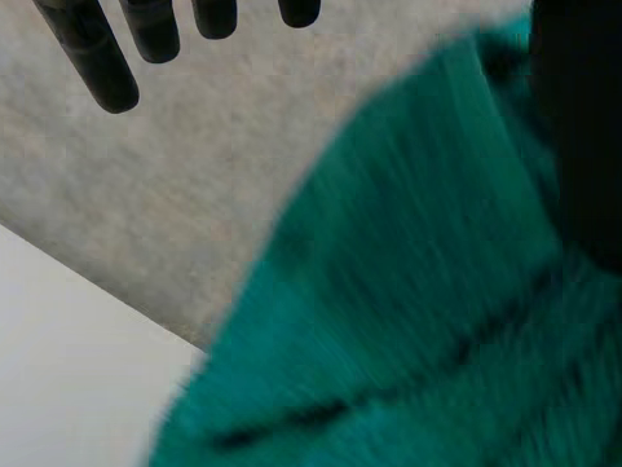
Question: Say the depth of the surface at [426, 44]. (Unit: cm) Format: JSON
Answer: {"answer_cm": 45.4}

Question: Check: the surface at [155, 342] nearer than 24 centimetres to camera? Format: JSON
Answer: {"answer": false}

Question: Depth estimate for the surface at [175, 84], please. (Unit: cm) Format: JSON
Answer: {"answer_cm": 44.8}

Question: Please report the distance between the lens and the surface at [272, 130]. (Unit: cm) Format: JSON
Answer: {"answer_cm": 45.9}

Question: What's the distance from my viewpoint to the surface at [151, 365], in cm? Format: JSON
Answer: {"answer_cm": 43.0}

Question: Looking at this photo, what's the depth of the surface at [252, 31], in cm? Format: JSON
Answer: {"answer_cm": 44.3}

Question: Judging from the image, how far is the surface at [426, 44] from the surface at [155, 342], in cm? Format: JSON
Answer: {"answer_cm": 36.1}

